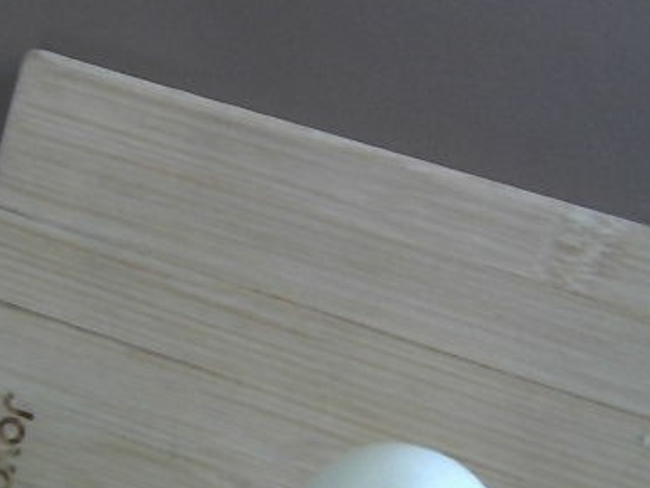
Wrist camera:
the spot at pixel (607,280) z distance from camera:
194 mm
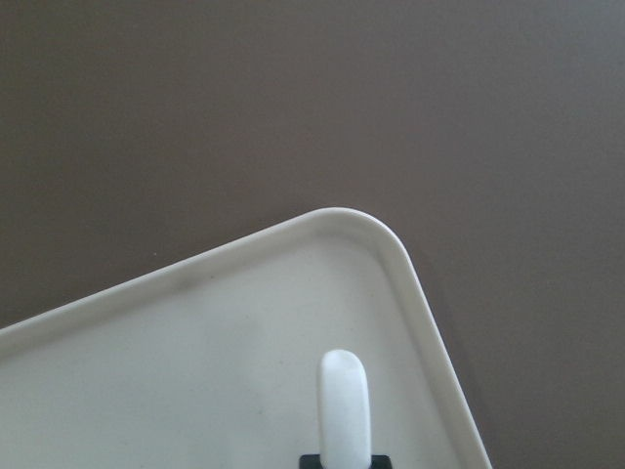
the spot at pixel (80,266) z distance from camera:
186 mm
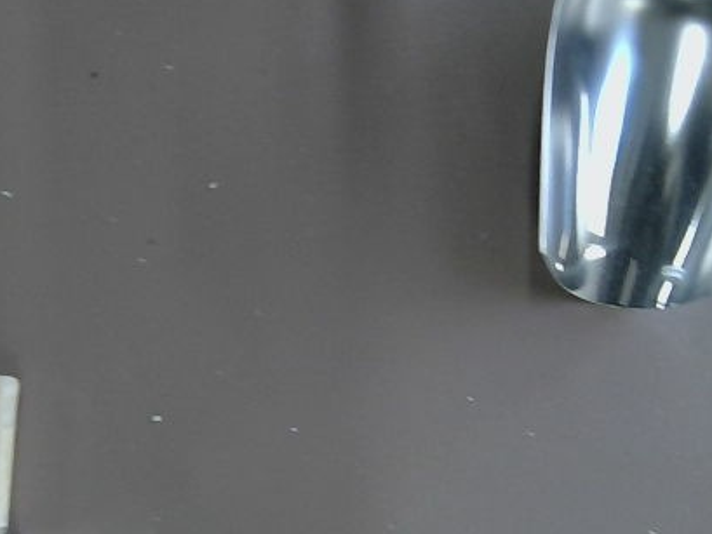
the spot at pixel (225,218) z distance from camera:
322 mm
